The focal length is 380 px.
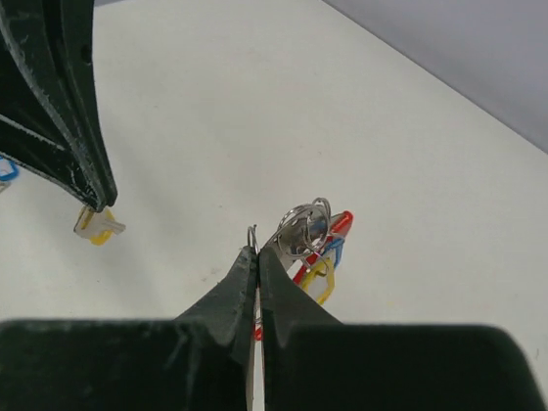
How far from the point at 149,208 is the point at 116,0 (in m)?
0.500

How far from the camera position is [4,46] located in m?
0.171

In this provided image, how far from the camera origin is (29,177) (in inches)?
16.96

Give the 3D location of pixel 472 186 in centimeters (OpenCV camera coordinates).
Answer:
(25.9, -2.5, 50.4)

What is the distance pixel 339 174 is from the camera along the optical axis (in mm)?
489

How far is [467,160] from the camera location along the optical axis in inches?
20.89

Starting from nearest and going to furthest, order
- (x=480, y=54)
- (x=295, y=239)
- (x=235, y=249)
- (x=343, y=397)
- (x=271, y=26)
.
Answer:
(x=343, y=397) < (x=295, y=239) < (x=235, y=249) < (x=480, y=54) < (x=271, y=26)

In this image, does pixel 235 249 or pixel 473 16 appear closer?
pixel 235 249

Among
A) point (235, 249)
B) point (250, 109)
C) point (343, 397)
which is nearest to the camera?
point (343, 397)

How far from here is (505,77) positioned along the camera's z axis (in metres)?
0.580

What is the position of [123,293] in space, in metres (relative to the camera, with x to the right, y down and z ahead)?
(-0.146, 0.085, 0.364)

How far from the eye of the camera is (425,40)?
0.653m

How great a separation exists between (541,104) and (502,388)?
0.663 metres

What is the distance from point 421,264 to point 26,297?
404 mm

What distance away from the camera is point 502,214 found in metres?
0.480

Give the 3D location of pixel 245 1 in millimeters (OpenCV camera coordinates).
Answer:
(-56, -390, 728)

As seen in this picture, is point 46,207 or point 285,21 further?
point 285,21

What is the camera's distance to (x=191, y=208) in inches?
17.02

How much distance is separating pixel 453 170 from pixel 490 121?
140mm

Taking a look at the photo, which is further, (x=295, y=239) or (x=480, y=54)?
(x=480, y=54)

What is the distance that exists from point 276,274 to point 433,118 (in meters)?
0.543

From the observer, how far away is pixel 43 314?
343 mm

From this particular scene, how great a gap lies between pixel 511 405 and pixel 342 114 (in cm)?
55.6
